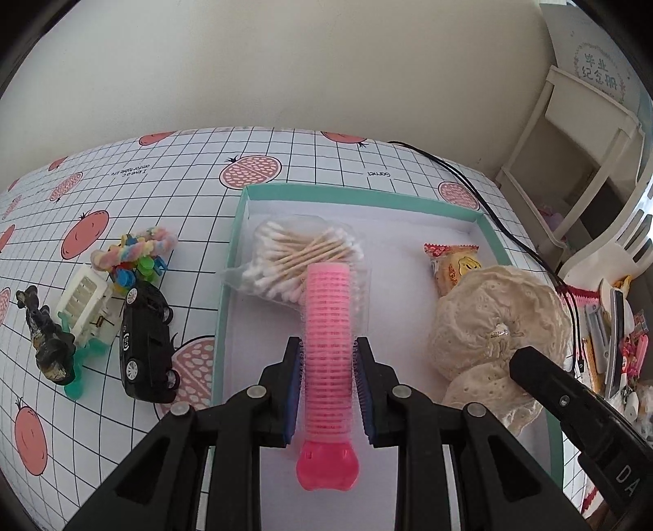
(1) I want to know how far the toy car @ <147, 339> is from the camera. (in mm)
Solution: 111 mm
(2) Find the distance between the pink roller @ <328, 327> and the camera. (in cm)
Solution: 11 cm
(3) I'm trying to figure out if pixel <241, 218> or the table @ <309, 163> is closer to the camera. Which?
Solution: Pixel <241, 218>
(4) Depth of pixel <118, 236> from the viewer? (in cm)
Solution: 17 cm
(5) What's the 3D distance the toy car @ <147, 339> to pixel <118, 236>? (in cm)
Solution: 13 cm
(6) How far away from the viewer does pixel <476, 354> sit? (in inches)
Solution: 5 in
